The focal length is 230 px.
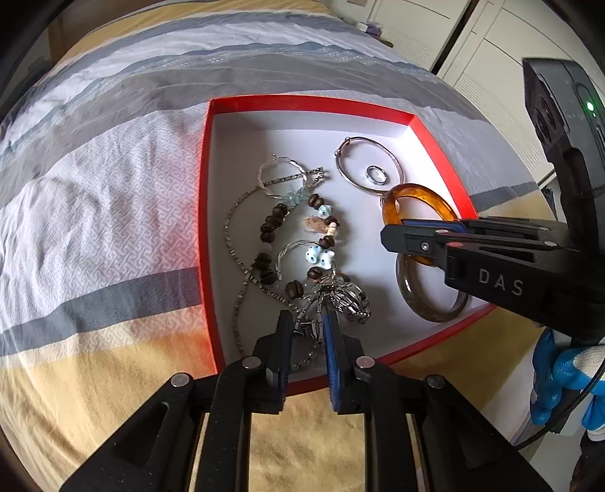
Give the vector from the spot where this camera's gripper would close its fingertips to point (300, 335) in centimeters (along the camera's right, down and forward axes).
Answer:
(-0.4, 1.1, 0.1)

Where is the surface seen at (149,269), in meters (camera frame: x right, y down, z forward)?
(-0.097, 0.007, 0.119)

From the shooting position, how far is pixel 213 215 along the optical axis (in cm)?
14.1

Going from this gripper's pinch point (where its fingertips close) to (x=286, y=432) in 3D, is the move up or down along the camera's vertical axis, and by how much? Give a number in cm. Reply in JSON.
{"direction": "down", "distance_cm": 5.9}

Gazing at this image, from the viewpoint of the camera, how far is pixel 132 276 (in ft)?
0.374

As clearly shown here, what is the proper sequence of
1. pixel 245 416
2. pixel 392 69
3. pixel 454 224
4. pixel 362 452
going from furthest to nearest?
pixel 392 69 > pixel 454 224 > pixel 362 452 > pixel 245 416

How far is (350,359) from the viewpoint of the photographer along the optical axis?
0.083 m

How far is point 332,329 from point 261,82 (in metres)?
0.290

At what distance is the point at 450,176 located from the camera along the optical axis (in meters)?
0.178

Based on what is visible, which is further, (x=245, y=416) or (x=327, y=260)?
(x=327, y=260)

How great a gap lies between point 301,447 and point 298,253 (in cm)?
11.9

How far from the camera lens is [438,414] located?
0.157 ft

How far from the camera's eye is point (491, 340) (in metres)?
0.153

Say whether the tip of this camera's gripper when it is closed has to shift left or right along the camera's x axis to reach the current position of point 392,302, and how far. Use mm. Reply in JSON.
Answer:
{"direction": "right", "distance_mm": 59}

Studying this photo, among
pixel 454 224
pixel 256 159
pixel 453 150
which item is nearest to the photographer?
pixel 454 224

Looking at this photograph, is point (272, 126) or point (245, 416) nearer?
point (245, 416)

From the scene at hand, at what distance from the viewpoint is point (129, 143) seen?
153 mm

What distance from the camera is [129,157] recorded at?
0.484ft

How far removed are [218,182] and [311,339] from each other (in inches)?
4.94

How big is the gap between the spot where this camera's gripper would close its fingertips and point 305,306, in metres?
0.008

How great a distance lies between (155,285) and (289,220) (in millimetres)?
98

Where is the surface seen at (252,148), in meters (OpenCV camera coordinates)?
(-0.046, -0.092, 0.177)

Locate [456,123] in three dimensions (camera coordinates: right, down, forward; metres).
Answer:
(0.270, -0.244, 0.308)

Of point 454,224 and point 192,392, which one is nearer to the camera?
point 192,392

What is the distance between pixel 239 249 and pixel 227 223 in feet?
0.069

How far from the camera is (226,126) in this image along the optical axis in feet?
0.564

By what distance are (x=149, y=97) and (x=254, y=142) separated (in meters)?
0.175
